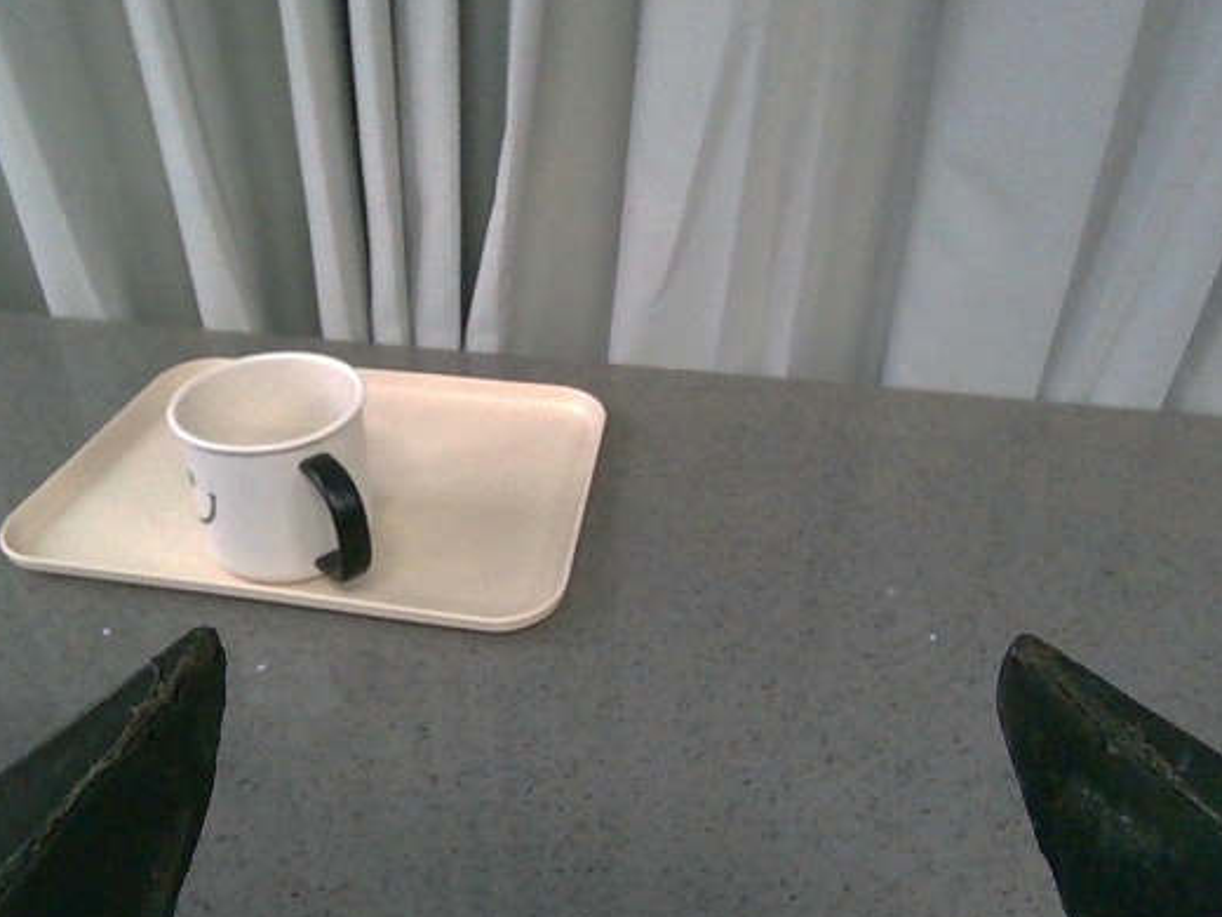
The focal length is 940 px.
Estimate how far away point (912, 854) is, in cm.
34.7
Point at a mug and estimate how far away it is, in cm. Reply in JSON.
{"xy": [271, 492], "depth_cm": 43.8}
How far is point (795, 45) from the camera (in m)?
0.53
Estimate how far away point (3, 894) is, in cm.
6.4
